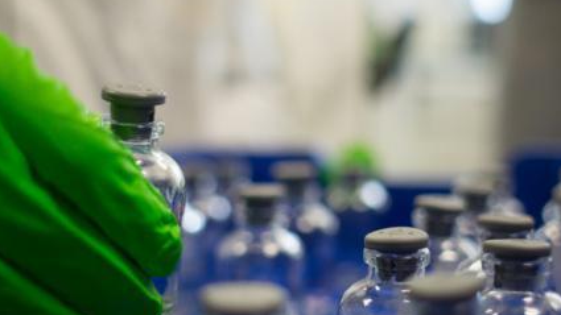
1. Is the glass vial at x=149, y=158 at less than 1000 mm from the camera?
yep
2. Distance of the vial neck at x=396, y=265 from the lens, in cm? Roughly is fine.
The vial neck at x=396, y=265 sits about 36 cm away.
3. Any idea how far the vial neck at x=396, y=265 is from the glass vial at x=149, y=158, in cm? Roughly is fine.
9 cm or so.
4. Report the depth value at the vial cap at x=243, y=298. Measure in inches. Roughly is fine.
I'd estimate 11 in.
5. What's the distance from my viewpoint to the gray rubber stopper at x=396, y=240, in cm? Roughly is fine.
35 cm from the camera.
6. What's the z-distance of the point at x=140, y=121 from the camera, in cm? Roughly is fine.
It's 37 cm away.
